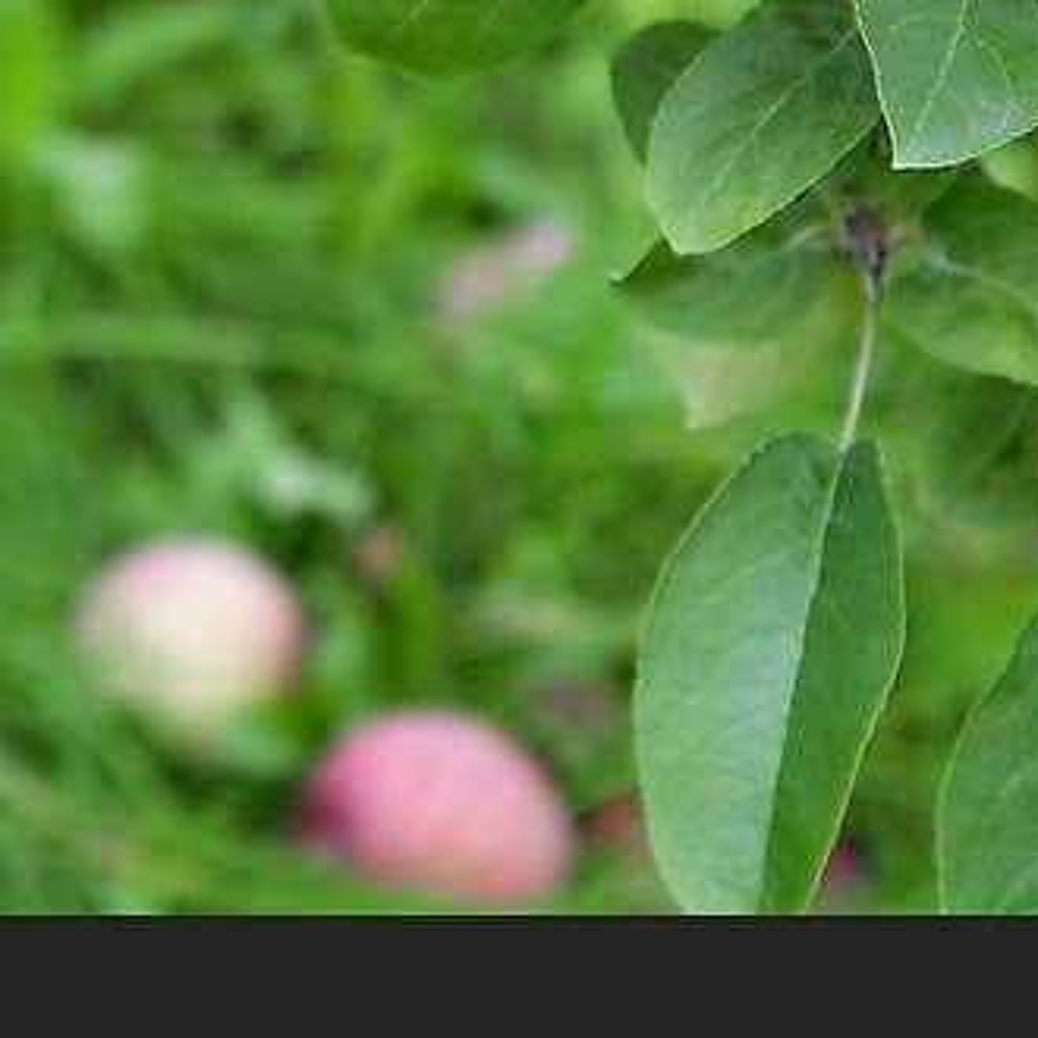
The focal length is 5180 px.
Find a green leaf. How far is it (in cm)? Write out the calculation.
Pixel: (765, 677)
Endpoints: (715, 910), (822, 445)
Size in pixels = sqrt((822 - 715)^2 + (910 - 445)^2) = 477 px
True size: about 7.5 cm
Distance = focal length * true size / size in pixels = 5180 * 7.5 / 477 = 81.4 cm
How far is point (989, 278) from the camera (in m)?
0.83
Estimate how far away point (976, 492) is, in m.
0.89
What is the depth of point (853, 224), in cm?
85.4
